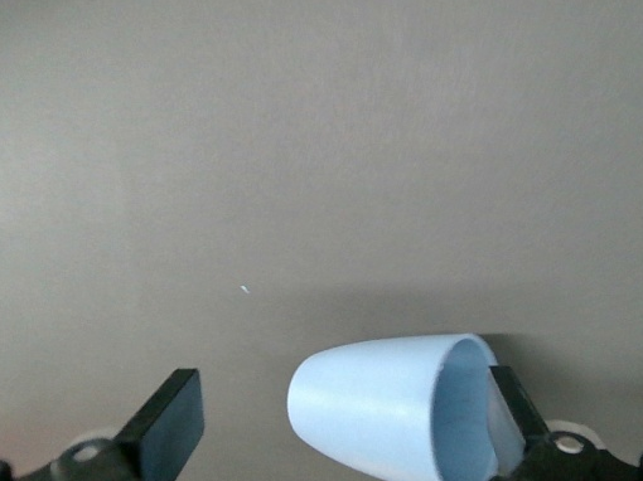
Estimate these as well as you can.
Question: How far is the small pale blue plastic cup from the fingertips, broken down into sideways, up-down and forward-back?
Answer: 0.017 m right, 0.036 m down and 0.066 m forward to get there.

